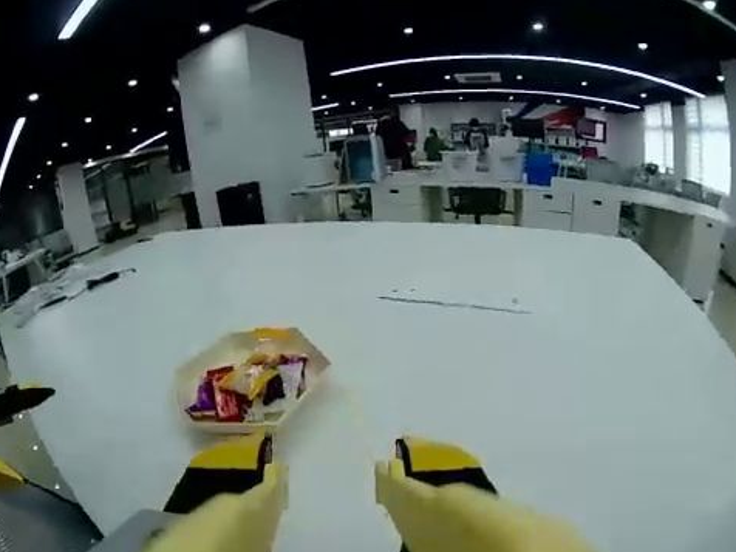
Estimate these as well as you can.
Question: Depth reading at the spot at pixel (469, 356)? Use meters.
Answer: approximately 0.42 m

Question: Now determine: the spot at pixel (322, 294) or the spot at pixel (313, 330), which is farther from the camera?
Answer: the spot at pixel (322, 294)

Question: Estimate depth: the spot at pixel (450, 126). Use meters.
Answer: approximately 5.55 m

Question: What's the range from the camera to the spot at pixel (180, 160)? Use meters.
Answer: approximately 3.07 m

